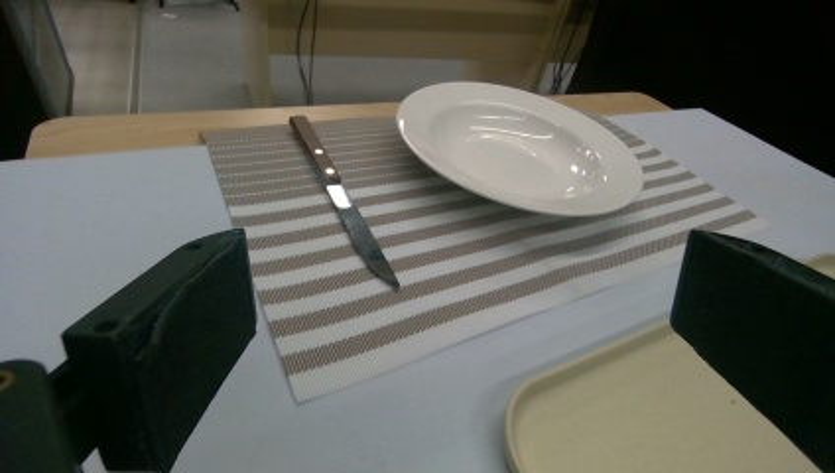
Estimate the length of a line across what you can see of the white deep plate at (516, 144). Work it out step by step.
Real span ≈ 20.7 cm
Opposite edges: (399, 112), (640, 186)
Span in the image = sqrt((640 - 399)^2 + (186 - 112)^2) = 252 px
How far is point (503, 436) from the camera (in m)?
0.192
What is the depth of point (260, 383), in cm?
20.1
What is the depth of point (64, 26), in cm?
206.5
